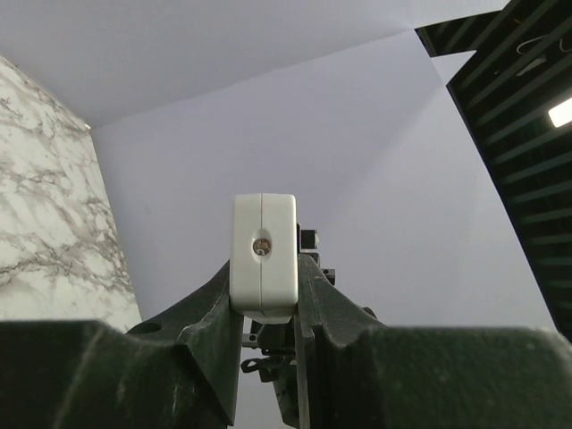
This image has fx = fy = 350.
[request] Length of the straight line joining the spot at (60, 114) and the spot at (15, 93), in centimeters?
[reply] That's roughly 14.6 cm.
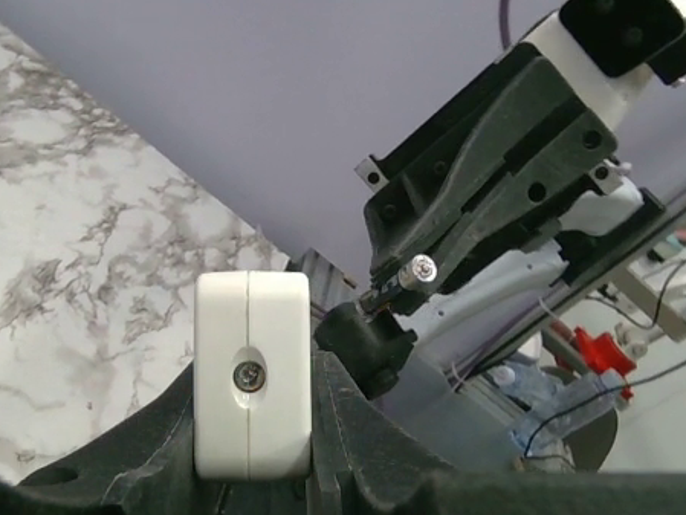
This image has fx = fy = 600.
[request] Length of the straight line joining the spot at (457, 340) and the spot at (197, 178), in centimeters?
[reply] That's roughly 44.8 cm.
